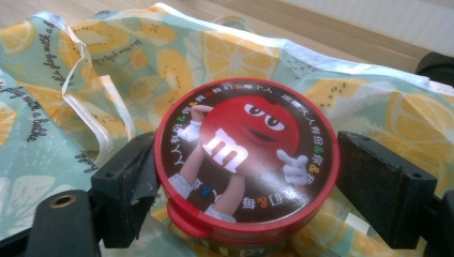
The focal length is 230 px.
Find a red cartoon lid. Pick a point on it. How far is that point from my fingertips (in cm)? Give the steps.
Where the fingertips would meet: pixel (245, 142), depth ≈ 11.2 cm
Red cartoon lid: pixel (232, 174), depth ≈ 6.7 cm
Ahead = object depth - fingertip depth = 6.7 - 11.2 = -4.5 cm
Right of the fingertips ≈ -0.7 cm
Down from the fingertips ≈ 0.7 cm
Straight-line distance = sqrt(ahead^2 + right^2 + down^2) = sqrt((-4.5)^2 + (-0.7)^2 + 0.7^2) = 4.6 cm
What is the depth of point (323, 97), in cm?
10.3
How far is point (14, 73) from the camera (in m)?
0.14
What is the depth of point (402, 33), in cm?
17.5
